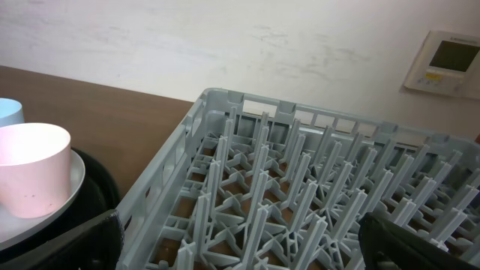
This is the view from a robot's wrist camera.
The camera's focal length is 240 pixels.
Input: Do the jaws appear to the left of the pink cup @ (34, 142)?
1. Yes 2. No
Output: 2. No
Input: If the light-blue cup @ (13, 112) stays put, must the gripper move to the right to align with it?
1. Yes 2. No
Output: 2. No
